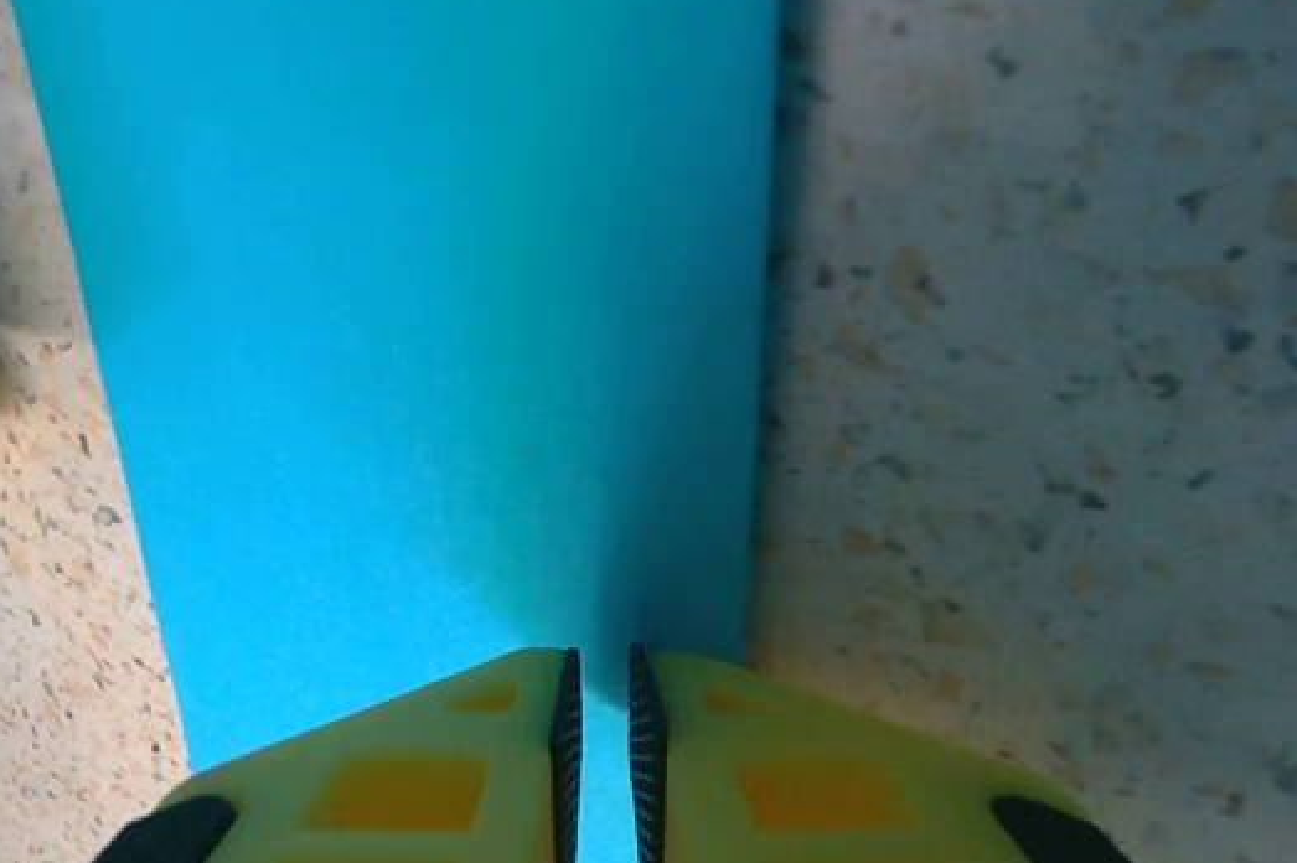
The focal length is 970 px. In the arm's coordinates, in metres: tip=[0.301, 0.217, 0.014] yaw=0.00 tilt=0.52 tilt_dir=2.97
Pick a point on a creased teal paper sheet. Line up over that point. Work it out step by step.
Creased teal paper sheet: pixel (398, 16)
Where the gripper would land: (637, 654)
Gap right in the picture ≈ -0.024 m
Gap up in the picture ≈ 0.062 m
Picture right, in the arm's axes = (cos(yaw), sin(yaw)) = (cos(0.00), sin(0.00)) = (1.000, 0.000)
Picture up, in the arm's axes = (-sin(yaw), cos(yaw)) = (0.000, 1.000)
Move = gap right · picture right + gap up · picture up = -0.024 · (1.000, 0.000) + 0.062 · (0.000, 1.000) = (-0.024, 0.062) m
Goal = tip + move = (0.301, 0.217) + (-0.024, 0.062) = (0.277, 0.279) m
Distance to move = √((-0.024)² + 0.062²) = 0.066 m
Lined up already (within 0.02 m)? 0.066 ≥ 0.02, so no
